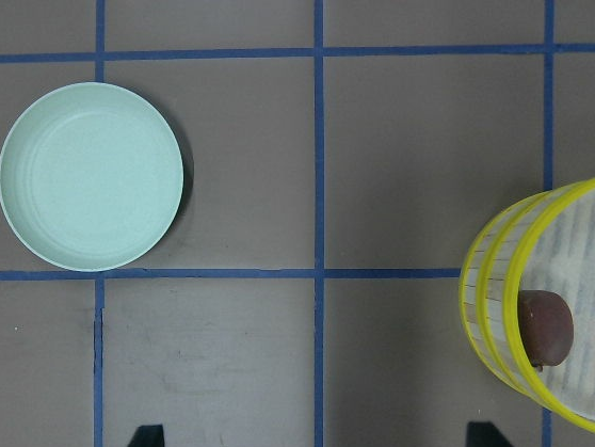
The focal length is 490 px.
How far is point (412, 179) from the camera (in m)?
0.529
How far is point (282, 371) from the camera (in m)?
0.535
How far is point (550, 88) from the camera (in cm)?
52.3
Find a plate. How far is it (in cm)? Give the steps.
Pixel: (92, 165)
Endpoints: (90, 82), (90, 270)
Span in the image = 270 - 82 = 188 px
Actual span ≈ 19.9 cm
Depth = focal length · actual span / span in the image = 490 · 19.9 / 188 = 51.9 cm
